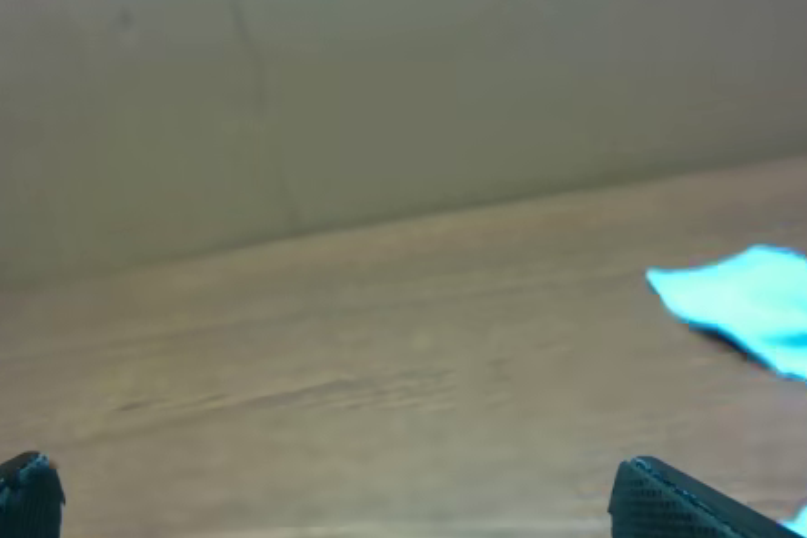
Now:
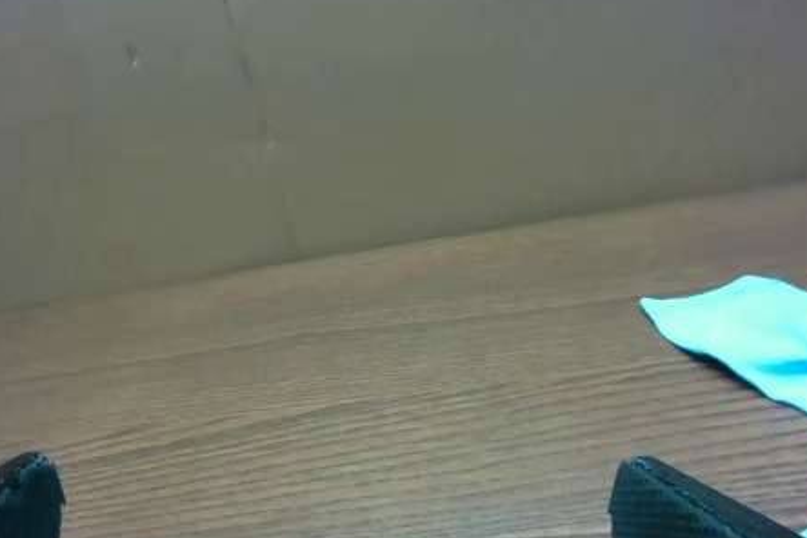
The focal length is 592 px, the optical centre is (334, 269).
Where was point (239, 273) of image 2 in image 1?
[239, 249]
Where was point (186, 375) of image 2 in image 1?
[187, 351]
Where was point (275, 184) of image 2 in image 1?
[275, 159]
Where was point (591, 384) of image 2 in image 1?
[596, 358]
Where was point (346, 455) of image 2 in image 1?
[348, 430]
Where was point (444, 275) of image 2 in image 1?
[447, 250]
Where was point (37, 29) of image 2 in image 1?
[29, 0]
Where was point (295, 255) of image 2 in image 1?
[296, 231]
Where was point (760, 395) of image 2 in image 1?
[770, 368]
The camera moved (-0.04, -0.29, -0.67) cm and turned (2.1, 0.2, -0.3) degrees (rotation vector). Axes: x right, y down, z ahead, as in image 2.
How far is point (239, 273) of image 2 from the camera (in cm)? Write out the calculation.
Same point in image 1: (239, 249)
Lens distortion: small
Corrected for the turn = (239, 249) rotated by (-2.1, -0.2, 0.3) degrees = (237, 270)
Disparity in y = 270 − 273 = -3 px, too small to triangulate
Depth ≈ 66.0 cm
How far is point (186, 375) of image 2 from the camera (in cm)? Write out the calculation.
Same point in image 1: (187, 351)
Lens distortion: small
Corrected for the turn = (187, 351) rotated by (-2.1, -0.2, 0.3) degrees = (183, 373)
Disparity in x = 183 − 186 = -3 px, too small to triangulate
Depth ≈ 49.2 cm
